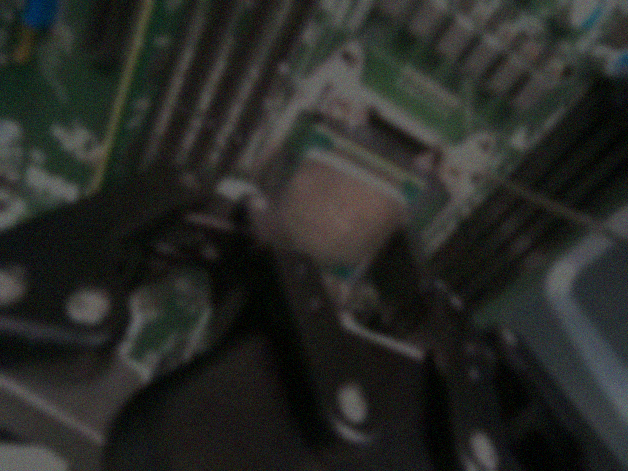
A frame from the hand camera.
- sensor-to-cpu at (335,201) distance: 13.5 centimetres
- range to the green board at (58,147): 14.2 centimetres
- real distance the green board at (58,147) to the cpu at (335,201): 10.4 centimetres
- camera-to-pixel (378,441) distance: 6.7 centimetres
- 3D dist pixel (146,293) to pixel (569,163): 18.4 centimetres
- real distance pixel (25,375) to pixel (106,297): 1.5 centimetres
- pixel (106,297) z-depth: 6.2 centimetres
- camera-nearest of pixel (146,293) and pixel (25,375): Pixel (25,375)
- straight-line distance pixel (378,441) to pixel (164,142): 11.6 centimetres
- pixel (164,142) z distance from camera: 13.7 centimetres
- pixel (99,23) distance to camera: 11.0 centimetres
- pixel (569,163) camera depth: 13.6 centimetres
